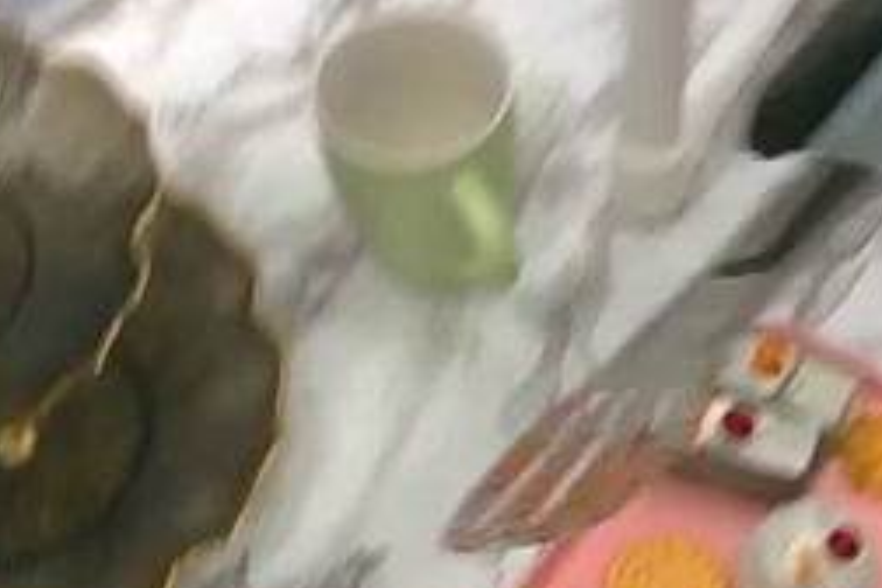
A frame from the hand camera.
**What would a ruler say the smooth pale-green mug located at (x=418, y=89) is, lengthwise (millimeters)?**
111

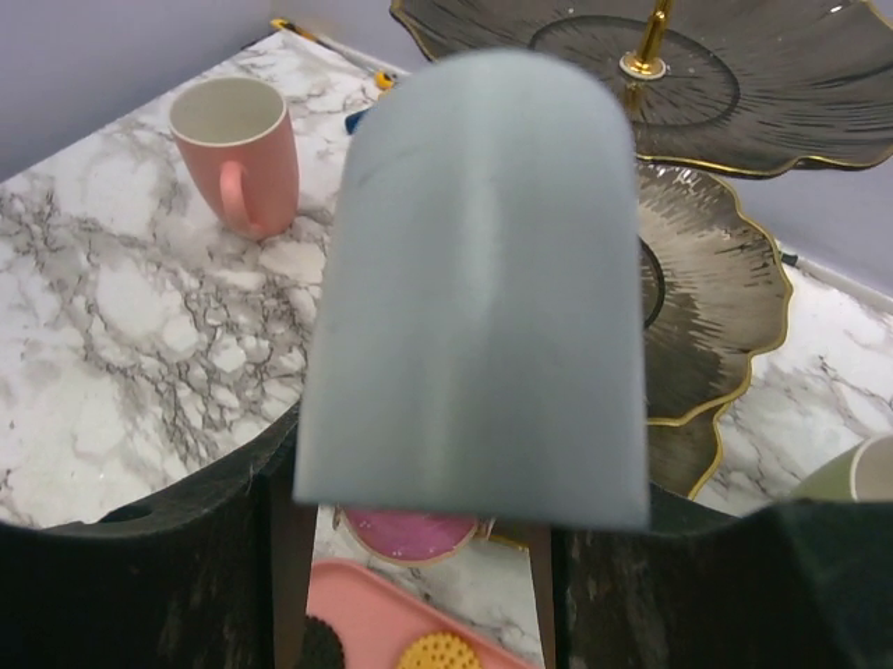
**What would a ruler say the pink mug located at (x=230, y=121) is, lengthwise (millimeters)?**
119

